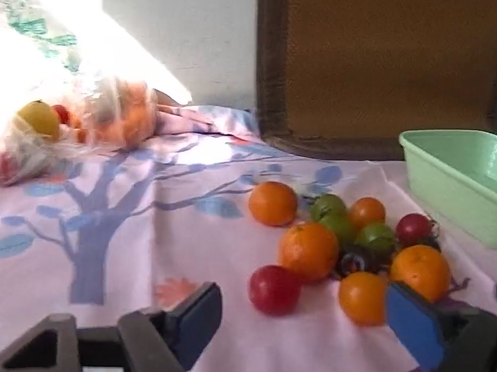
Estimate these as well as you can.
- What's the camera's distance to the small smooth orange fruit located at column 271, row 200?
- Around 30.6 cm.
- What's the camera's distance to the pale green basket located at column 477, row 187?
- Around 31.1 cm.
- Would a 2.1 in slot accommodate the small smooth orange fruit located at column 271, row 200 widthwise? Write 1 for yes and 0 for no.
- 1
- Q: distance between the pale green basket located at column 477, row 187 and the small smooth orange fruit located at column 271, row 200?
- It comes to 16.2 cm.
